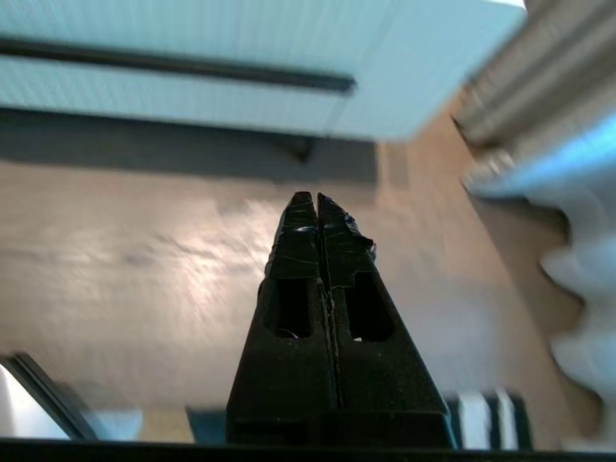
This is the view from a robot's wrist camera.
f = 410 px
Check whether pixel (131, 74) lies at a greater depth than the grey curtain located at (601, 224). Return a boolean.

False

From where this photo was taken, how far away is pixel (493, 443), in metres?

0.73

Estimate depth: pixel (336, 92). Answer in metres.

0.56

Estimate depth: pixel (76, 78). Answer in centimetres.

53

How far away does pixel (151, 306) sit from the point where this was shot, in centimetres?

68

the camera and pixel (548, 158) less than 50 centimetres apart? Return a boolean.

False

